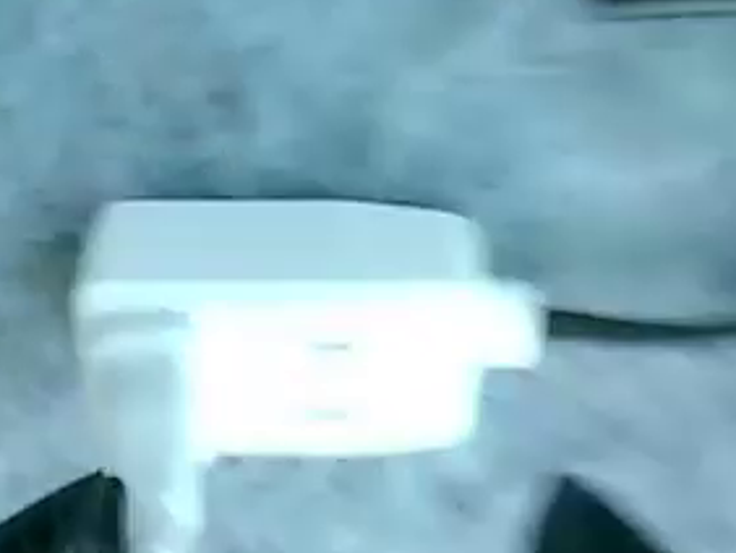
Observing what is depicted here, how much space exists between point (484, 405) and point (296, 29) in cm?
6.3

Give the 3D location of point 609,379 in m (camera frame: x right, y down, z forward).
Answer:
(0.034, 0.014, 0.170)

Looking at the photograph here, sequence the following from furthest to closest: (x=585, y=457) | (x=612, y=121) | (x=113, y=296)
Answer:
(x=585, y=457), (x=612, y=121), (x=113, y=296)

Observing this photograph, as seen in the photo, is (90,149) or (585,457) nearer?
(90,149)

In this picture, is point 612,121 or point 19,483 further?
point 19,483

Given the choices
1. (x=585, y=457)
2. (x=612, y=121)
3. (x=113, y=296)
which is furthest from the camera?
(x=585, y=457)

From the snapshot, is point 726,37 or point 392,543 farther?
point 392,543

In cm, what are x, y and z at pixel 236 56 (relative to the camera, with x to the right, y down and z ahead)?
(-1.6, -2.7, 14.3)

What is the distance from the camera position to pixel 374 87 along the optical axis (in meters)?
0.145

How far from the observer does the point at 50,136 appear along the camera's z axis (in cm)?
14.8

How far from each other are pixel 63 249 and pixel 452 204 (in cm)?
5.3

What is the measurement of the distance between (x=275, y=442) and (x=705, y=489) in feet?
0.228

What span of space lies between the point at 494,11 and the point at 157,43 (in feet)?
0.132

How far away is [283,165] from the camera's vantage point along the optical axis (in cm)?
15.1

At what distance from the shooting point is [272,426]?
0.483 ft

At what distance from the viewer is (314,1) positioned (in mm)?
139

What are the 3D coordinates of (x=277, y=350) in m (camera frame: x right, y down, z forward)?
(-0.011, 0.009, 0.140)

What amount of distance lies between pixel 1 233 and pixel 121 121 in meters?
0.025

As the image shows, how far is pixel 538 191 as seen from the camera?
154 mm

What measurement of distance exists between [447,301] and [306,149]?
1.08 inches

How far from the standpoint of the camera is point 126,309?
128mm

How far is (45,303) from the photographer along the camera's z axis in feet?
0.532

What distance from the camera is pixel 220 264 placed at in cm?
13.5
